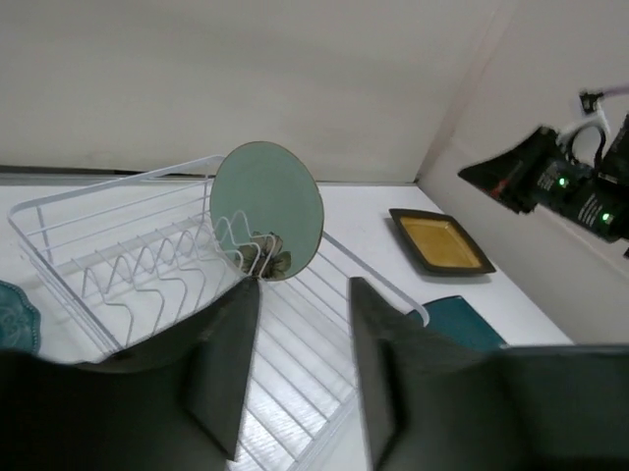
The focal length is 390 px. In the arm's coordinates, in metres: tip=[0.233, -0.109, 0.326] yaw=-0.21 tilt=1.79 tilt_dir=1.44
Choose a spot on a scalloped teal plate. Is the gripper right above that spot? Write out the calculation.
Scalloped teal plate: pixel (21, 318)
Going straight down, the gripper lands: below the picture
Error right in the picture ≈ -0.224 m
Error up in the picture ≈ 0.159 m
Picture right, in the arm's axes = (cos(yaw), sin(yaw)) = (cos(-0.21), sin(-0.21)) = (0.978, -0.208)
Picture up, in the arm's axes = (-sin(yaw), cos(yaw)) = (0.208, 0.978)
Move = error right × picture right + error up × picture up = -0.224 × (0.978, -0.208) + 0.159 × (0.208, 0.978) = (-0.186, 0.202) m
New position = tip + move = (0.233, -0.109) + (-0.186, 0.202) = (0.047, 0.093) m
Distance to move = √((-0.186)² + 0.202²) = 0.275 m
Lined up (within 0.02 m)? 0.275 ≥ 0.02, so no
